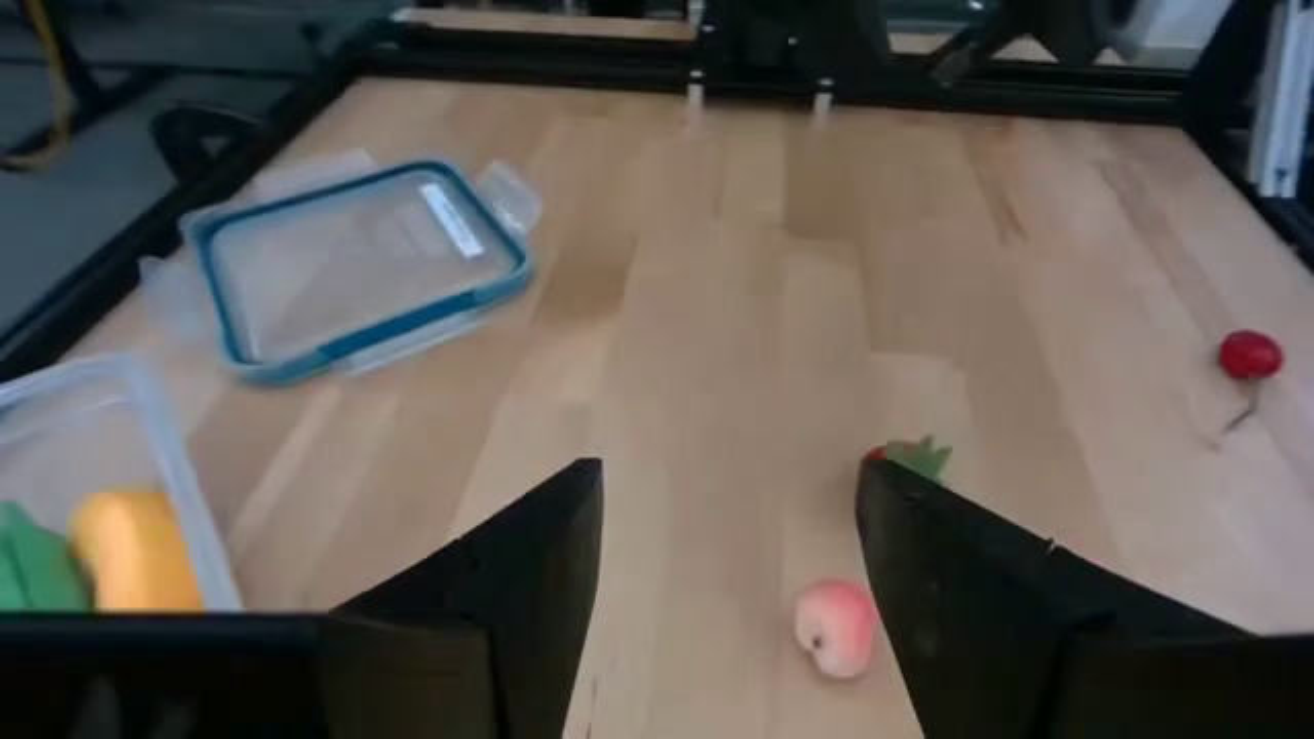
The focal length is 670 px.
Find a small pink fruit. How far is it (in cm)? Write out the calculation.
Position in the image: (836, 616)
Edges: (824, 672), (843, 582)
Size in the image = sqrt((843 - 824)^2 + (672 - 582)^2) = 92 px
Real size ≈ 3.2 cm
Distance = focal length * real size / size in the image = 670 * 3.2 / 92 = 23.3 cm
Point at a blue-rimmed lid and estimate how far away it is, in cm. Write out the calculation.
Position in the image: (350, 263)
Edges: (217, 308), (502, 222)
Size in the image = sqrt((502 - 217)^2 + (308 - 222)^2) = 298 px
Real size ≈ 16.8 cm
Distance = focal length * real size / size in the image = 670 * 16.8 / 298 = 37.8 cm
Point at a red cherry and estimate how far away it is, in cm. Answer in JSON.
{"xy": [1253, 358], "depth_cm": 33.7}
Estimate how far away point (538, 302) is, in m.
0.383
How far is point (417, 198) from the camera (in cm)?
44.5
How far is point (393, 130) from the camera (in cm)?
52.8
